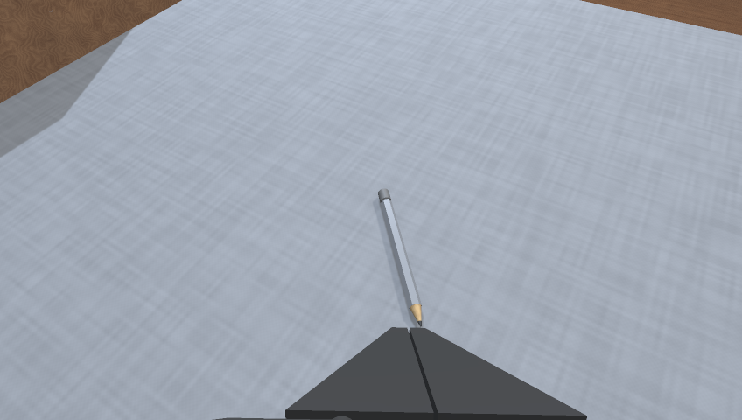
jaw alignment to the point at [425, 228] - Right: 0.8 inches, up: 0.3 inches.
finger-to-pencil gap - 4.5 inches.
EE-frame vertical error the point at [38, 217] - Up: 0.4 inches.
